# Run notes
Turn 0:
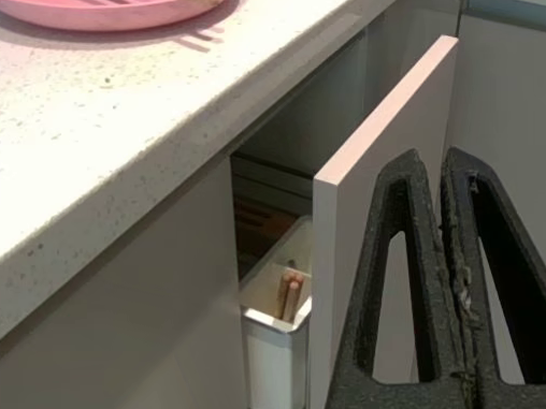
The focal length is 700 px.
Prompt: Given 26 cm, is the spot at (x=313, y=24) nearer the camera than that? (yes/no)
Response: no

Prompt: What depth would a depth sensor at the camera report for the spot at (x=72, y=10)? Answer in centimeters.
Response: about 47.0 cm

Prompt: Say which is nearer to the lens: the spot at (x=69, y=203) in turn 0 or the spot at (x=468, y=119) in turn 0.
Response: the spot at (x=69, y=203) in turn 0

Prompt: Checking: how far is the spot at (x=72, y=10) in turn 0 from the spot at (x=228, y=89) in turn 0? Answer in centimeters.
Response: about 11.5 cm

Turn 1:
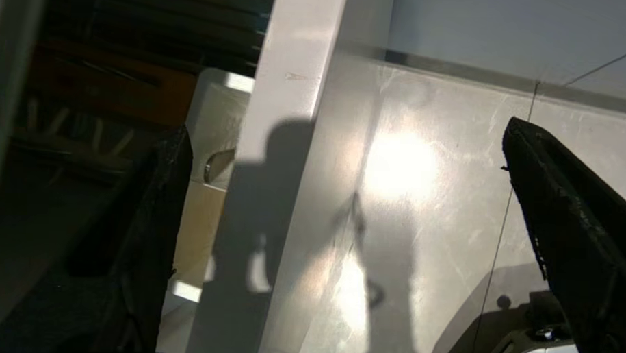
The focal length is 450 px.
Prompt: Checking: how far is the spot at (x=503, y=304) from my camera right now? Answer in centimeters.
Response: about 83.3 cm

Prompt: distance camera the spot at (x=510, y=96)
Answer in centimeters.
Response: about 85.7 cm

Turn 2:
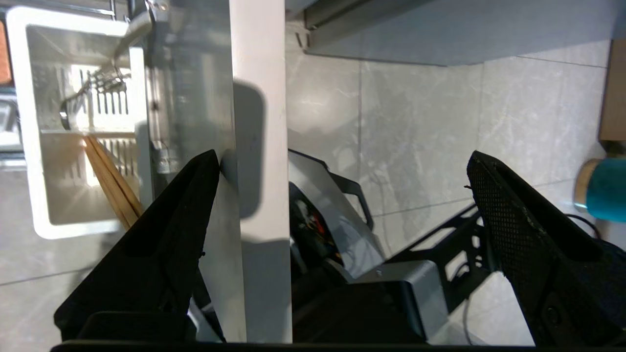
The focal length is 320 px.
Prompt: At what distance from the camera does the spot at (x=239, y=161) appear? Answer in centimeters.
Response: about 10.5 cm

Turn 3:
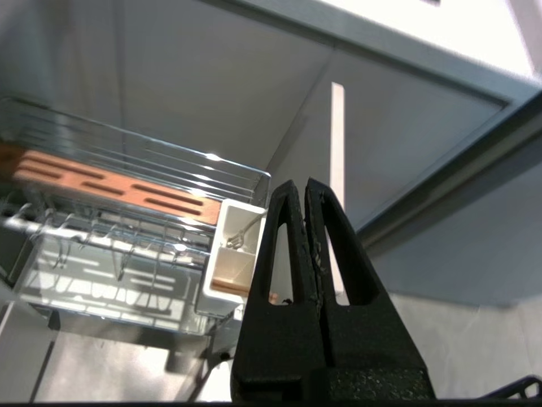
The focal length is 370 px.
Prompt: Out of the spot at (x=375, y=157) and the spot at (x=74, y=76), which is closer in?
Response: the spot at (x=74, y=76)

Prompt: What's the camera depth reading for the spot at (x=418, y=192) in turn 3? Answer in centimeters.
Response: about 85.8 cm

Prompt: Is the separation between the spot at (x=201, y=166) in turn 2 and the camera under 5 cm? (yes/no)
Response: no

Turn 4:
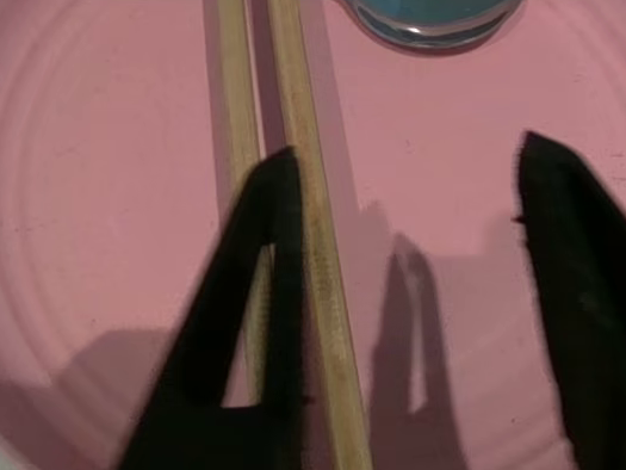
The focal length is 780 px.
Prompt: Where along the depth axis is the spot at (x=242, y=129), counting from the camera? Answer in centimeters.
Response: about 19.7 cm

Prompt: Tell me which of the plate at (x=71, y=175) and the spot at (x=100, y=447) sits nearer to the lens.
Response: the spot at (x=100, y=447)

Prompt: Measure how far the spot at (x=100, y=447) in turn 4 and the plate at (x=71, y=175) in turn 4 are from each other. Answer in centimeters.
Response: about 6.8 cm

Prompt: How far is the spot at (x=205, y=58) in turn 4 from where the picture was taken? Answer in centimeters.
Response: about 21.8 cm

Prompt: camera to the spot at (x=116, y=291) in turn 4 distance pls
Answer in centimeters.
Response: about 19.4 cm

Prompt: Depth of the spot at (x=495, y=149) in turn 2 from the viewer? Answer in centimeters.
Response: about 144.1 cm

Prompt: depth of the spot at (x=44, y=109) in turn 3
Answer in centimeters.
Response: about 61.3 cm

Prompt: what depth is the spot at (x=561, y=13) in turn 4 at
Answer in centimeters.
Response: about 22.2 cm

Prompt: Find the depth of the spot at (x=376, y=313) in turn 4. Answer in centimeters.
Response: about 19.3 cm

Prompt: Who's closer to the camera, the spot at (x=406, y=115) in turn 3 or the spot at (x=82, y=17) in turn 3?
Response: the spot at (x=82, y=17) in turn 3

